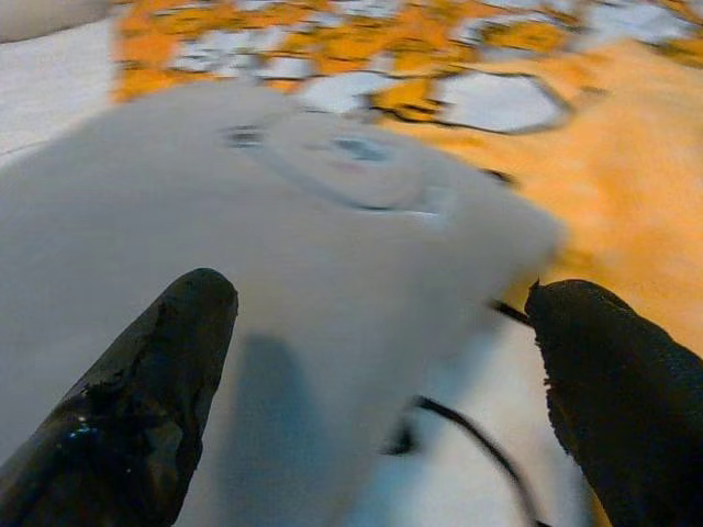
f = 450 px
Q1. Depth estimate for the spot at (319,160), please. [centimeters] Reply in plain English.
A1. Looks like 17.6 cm.

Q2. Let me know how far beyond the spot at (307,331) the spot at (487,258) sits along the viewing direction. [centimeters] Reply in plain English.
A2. 4.4 cm behind.

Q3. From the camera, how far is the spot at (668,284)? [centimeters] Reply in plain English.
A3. Depth: 19.8 cm.

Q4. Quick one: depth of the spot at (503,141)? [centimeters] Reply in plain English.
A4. Its depth is about 32.4 cm.

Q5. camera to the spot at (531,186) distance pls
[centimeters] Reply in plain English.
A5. 27.9 cm.

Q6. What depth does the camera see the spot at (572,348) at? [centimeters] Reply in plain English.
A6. The depth is 8.3 cm.

